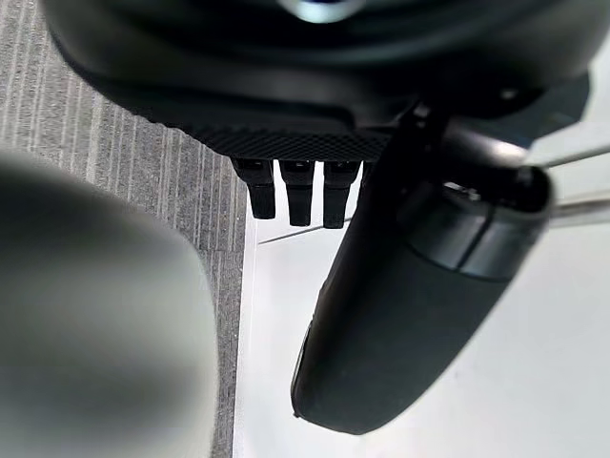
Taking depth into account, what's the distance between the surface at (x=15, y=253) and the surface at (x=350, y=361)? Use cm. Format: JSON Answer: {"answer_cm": 14.6}
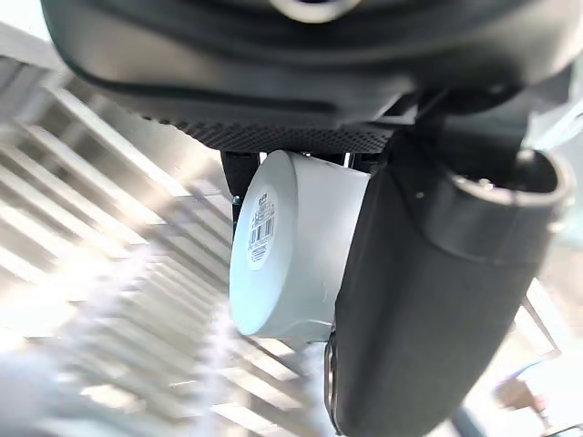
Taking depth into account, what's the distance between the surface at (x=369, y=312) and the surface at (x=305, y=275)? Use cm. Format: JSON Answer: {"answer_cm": 2.4}
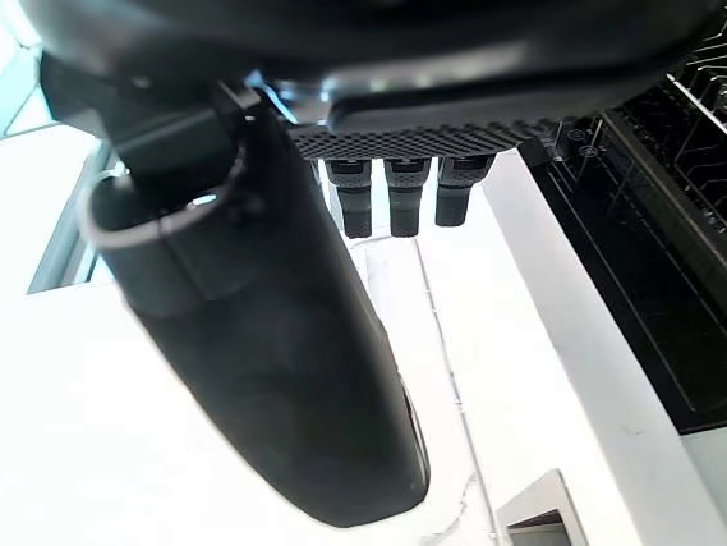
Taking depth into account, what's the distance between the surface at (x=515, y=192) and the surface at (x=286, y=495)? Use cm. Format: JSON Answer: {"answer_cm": 23.8}
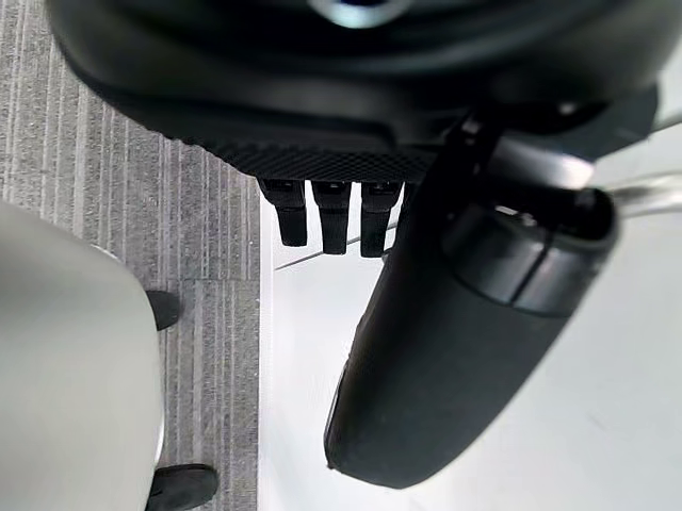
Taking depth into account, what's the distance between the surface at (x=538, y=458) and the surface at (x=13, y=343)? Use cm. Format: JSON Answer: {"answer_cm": 20.6}
